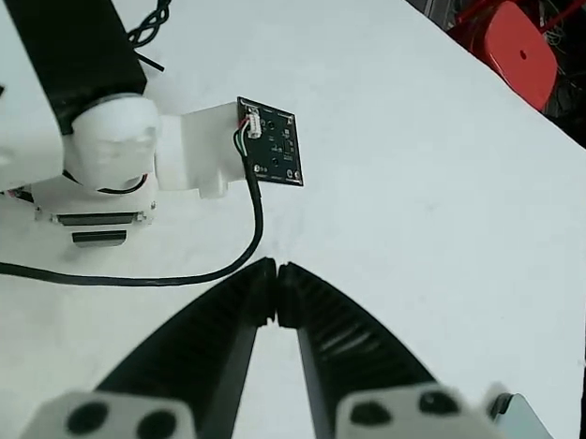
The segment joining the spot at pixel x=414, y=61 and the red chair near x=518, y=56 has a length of 91.3 centimetres.
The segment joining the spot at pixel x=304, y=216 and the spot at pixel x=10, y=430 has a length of 23.1 centimetres.
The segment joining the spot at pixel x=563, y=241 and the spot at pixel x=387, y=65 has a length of 29.2 centimetres.
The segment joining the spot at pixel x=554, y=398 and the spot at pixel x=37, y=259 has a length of 48.5 centimetres.
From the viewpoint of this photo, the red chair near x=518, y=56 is 115.9 centimetres away.
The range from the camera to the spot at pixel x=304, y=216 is 34.4 centimetres.
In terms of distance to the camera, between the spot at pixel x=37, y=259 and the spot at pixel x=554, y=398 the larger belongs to the spot at pixel x=554, y=398.
